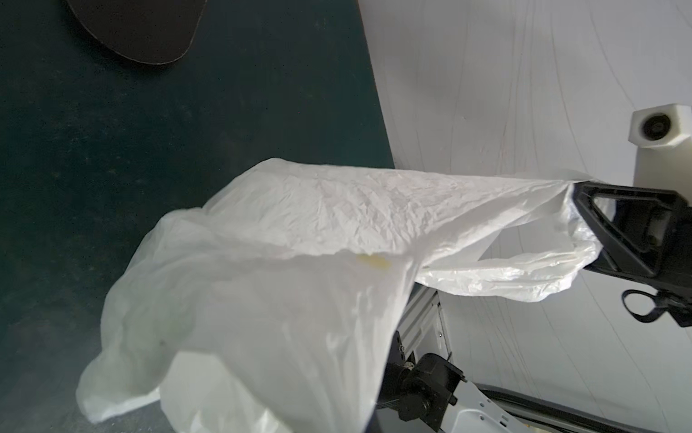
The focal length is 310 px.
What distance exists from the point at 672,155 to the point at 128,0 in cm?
51.9

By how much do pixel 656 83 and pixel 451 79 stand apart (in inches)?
12.15

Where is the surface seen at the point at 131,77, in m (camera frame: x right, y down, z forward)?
(-0.225, -0.137, 0.302)

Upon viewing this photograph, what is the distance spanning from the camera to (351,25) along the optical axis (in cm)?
60.3

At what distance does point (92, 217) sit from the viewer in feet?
0.907

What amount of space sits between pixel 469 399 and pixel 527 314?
0.311 meters

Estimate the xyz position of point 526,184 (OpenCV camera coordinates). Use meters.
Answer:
(0.141, -0.024, 0.244)

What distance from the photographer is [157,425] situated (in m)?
0.070

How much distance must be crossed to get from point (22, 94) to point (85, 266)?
0.147 m

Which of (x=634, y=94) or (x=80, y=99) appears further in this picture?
(x=634, y=94)

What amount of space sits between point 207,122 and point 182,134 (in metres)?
0.034

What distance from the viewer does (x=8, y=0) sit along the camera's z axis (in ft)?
0.770

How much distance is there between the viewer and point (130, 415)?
293mm

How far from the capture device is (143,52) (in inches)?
11.74

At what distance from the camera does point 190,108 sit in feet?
1.142

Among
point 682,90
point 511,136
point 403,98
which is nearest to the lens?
point 682,90

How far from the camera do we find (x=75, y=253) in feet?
0.877

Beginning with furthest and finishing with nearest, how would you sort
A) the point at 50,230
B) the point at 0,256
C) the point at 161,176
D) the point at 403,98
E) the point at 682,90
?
the point at 403,98 → the point at 682,90 → the point at 161,176 → the point at 50,230 → the point at 0,256

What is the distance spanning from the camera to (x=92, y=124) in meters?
0.277

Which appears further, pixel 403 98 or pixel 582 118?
pixel 403 98

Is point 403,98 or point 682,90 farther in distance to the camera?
point 403,98

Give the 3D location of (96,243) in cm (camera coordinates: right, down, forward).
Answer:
(-23.1, 2.2, 27.8)

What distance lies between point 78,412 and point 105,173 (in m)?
0.196
